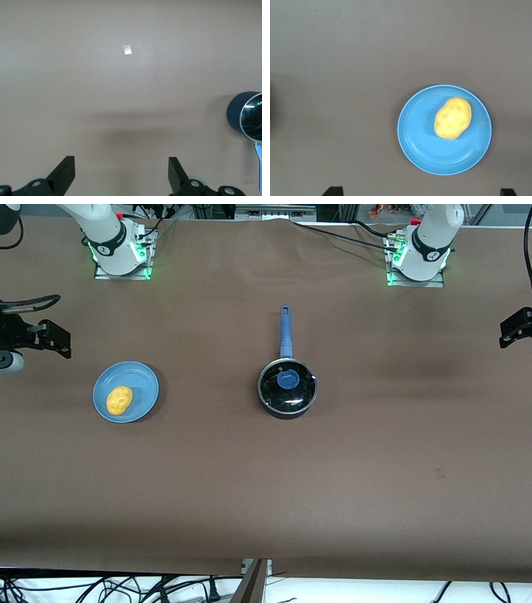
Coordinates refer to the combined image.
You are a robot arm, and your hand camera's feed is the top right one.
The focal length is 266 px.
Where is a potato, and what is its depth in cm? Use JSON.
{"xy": [453, 116], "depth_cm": 52.5}
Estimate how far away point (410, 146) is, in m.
0.576
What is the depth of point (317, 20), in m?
0.552
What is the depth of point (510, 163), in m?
0.589
